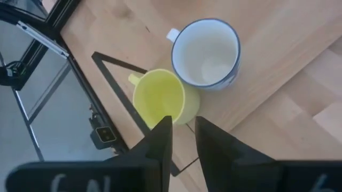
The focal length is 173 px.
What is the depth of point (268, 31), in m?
0.279
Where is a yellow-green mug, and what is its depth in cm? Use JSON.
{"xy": [159, 98], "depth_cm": 28.7}
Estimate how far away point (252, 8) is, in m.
0.292
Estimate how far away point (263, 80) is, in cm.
27.4
